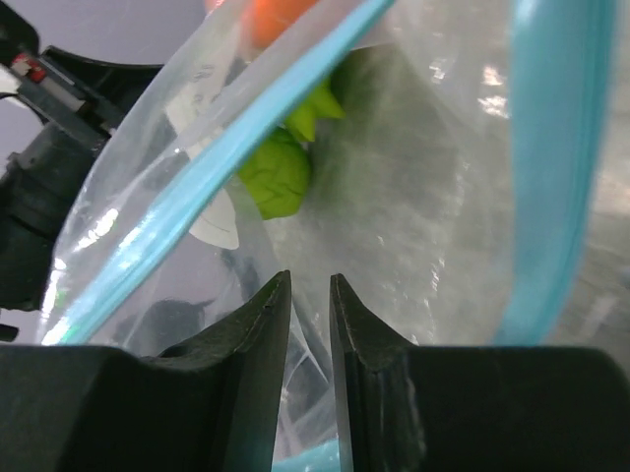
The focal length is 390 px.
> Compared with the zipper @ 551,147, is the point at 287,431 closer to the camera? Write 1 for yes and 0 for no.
0
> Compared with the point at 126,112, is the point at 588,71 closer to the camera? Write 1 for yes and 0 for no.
1
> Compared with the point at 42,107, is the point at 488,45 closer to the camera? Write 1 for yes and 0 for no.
1
